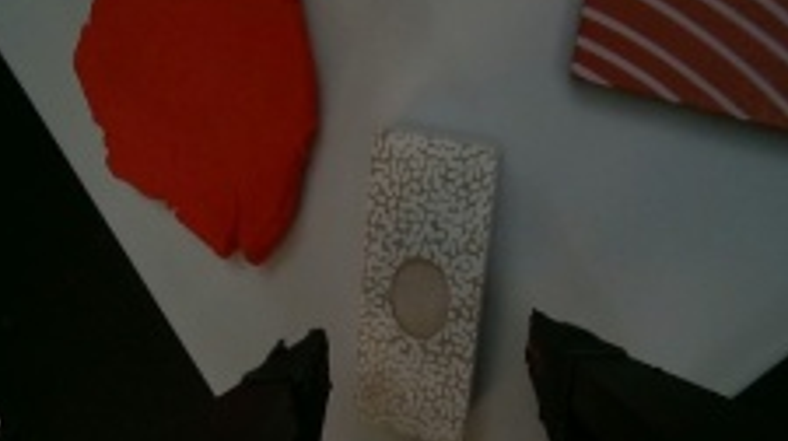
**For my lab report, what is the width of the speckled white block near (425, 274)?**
around 3.6 cm

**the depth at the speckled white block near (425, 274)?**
around 16.8 cm

